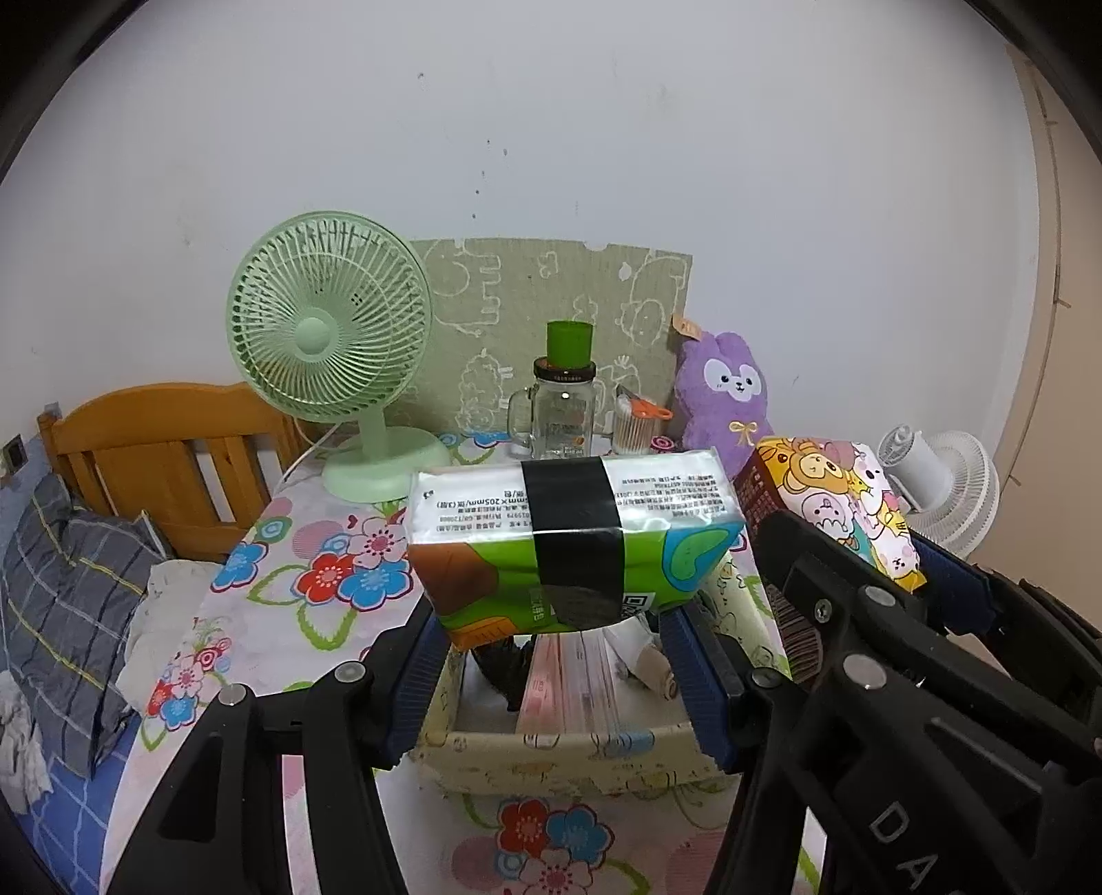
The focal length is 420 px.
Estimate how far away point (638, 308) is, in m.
0.559
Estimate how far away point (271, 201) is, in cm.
40.6
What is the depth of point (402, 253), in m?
0.316
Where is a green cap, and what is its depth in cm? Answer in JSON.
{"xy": [568, 337], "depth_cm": 44.5}
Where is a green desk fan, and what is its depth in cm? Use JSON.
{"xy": [327, 309], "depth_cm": 31.0}
